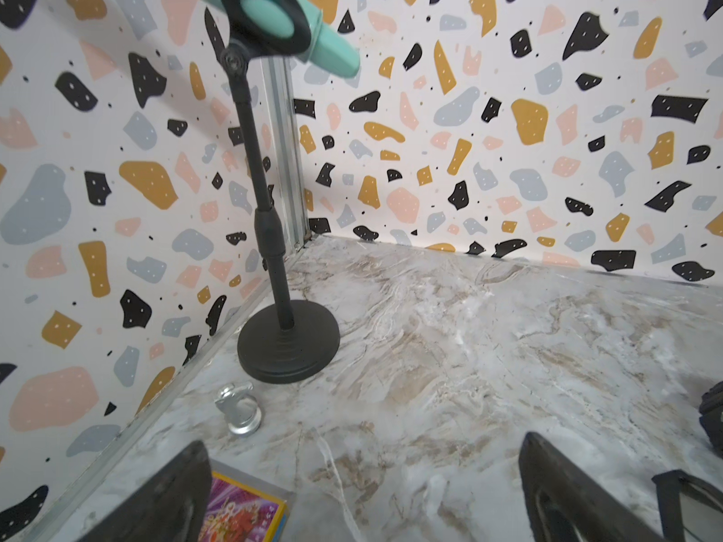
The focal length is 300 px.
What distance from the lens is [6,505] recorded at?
232mm

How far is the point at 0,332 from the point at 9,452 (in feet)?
0.30

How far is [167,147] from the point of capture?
0.34 metres

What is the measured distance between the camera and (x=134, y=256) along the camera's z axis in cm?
31.8

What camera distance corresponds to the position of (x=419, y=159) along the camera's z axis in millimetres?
478

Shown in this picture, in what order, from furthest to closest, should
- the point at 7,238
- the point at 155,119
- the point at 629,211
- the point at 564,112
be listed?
the point at 629,211 → the point at 564,112 → the point at 155,119 → the point at 7,238

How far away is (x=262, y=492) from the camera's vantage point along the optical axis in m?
0.22

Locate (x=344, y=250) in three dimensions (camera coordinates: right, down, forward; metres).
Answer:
(-0.030, -0.031, 0.517)

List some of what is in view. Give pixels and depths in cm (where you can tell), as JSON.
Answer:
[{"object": "black stand", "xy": [288, 348], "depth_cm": 32.2}, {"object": "colourful card", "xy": [244, 512], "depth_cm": 20.7}, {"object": "silver ring-shaped clip", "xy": [240, 413]}]

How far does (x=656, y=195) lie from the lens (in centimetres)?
41.8

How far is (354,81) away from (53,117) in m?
0.34

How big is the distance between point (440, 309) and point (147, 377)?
356mm

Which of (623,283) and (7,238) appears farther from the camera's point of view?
(623,283)

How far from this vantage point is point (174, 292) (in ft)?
1.20

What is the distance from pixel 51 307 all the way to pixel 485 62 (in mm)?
526

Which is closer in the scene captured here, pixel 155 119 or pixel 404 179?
pixel 155 119

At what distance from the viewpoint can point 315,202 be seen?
56.2 cm

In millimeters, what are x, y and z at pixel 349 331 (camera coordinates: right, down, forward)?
(-15, 69, 363)
